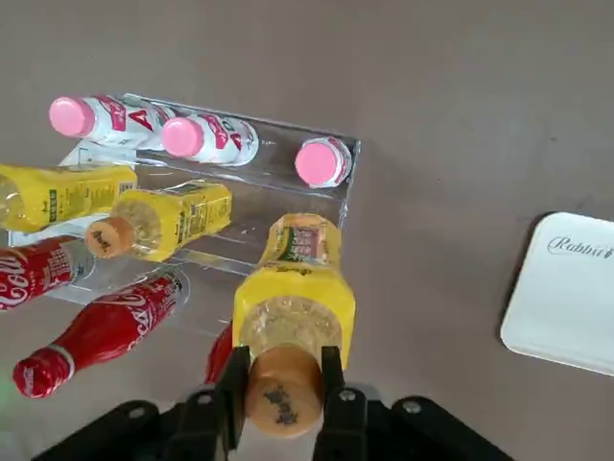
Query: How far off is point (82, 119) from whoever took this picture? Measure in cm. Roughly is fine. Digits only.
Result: 39
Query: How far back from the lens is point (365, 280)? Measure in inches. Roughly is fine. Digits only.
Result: 23
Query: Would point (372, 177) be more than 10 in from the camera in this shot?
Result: Yes.
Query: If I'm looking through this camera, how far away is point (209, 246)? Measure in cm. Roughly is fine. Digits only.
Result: 44
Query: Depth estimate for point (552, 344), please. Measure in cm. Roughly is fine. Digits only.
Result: 56
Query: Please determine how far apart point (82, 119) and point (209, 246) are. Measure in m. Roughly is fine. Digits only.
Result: 0.19
